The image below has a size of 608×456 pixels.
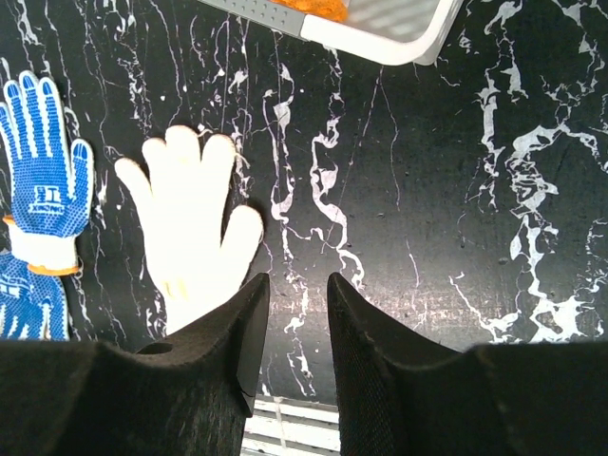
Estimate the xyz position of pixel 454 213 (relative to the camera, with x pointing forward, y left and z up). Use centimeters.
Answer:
(25.5, -10.3, 1.3)

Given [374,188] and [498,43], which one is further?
[374,188]

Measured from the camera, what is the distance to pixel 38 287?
0.457 m

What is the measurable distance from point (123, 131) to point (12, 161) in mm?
182

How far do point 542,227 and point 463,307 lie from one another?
0.075 m

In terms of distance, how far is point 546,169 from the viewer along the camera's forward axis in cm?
22.8

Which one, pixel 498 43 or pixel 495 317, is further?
pixel 495 317

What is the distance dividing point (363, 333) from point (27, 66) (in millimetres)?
486

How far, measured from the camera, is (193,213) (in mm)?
344

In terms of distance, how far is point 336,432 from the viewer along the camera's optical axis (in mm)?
335

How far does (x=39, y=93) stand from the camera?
390 millimetres

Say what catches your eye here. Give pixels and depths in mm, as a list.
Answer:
- white glove (185, 218): 349 mm

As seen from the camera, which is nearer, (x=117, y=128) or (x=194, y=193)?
(x=194, y=193)

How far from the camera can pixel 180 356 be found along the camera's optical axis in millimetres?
67

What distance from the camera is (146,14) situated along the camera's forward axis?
0.321 metres

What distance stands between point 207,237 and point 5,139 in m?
0.300

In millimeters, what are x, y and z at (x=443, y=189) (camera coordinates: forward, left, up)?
(255, -95, 29)

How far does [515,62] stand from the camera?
0.223 meters
